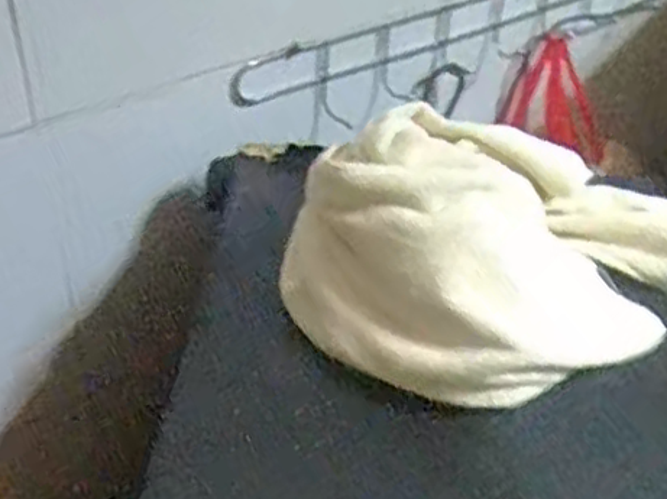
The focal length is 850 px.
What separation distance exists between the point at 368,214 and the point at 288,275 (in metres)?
0.074

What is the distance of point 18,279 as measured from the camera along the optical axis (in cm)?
66.0

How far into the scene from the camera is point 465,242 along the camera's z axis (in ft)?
1.328

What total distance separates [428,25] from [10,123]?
0.346m

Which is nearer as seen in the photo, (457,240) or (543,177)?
(457,240)

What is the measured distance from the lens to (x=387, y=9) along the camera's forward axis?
65.6cm

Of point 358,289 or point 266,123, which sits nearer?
point 358,289

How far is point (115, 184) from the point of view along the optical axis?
628 mm

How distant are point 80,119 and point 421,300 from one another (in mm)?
268

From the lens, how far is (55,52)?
18.04 inches

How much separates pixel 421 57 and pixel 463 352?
14.10 inches

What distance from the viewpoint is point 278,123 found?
0.655 m

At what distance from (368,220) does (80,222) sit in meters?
0.312

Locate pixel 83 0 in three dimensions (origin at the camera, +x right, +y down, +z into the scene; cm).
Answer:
(-12.6, -12.6, 42.3)

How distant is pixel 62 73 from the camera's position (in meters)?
0.484

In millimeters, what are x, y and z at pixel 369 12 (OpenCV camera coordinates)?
(27, -180, 646)

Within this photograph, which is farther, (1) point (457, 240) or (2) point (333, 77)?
(2) point (333, 77)

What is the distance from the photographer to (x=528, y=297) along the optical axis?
41.9cm

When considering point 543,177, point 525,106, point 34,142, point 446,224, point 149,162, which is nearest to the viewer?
point 446,224

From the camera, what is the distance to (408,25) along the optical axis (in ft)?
2.226

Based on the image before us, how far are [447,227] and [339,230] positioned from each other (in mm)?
56

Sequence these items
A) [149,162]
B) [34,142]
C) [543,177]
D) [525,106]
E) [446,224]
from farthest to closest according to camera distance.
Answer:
[525,106] → [149,162] → [34,142] → [543,177] → [446,224]

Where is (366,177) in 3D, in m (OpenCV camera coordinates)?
(0.016, -0.035, 0.413)
